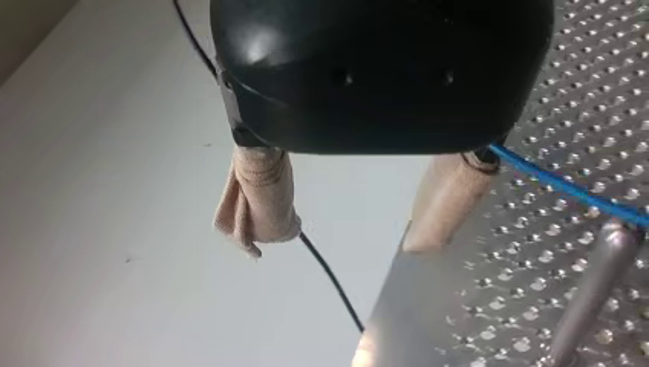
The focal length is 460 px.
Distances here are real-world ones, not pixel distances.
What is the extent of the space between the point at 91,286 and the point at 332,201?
69.7 cm

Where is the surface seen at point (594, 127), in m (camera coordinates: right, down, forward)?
(0.195, -0.052, 0.344)

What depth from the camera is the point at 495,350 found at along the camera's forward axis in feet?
0.914

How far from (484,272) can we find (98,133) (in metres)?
1.590

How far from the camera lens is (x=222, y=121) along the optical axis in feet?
4.816

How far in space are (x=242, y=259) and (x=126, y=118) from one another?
77.1 centimetres

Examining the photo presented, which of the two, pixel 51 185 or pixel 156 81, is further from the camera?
pixel 156 81

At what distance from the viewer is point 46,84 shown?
72.97 inches

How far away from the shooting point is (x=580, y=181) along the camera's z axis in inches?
12.71

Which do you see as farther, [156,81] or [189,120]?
[156,81]

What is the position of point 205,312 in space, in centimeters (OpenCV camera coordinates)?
(-29.9, 27.7, 112.4)

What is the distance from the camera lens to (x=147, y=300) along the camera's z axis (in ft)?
3.893

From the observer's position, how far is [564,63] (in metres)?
0.381

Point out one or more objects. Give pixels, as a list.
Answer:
- blue cable [565,187]
- thin black wire [342,294]

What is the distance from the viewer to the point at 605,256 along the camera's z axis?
150mm

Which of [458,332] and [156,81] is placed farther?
[156,81]

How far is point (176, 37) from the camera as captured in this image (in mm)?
1794

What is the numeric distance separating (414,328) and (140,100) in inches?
62.21
